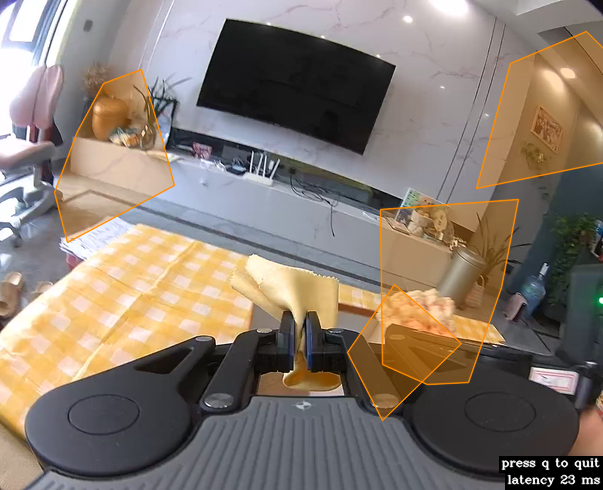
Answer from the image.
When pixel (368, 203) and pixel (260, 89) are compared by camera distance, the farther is pixel (368, 203).
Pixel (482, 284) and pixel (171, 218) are 7 feet apart.
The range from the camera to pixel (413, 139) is 6 feet.
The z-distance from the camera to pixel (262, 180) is 6 feet.
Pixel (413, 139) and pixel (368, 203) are 2 feet apart.
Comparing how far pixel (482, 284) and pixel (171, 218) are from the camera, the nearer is pixel (171, 218).
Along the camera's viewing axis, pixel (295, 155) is 6 feet out.
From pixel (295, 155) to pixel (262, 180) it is 1 foot.
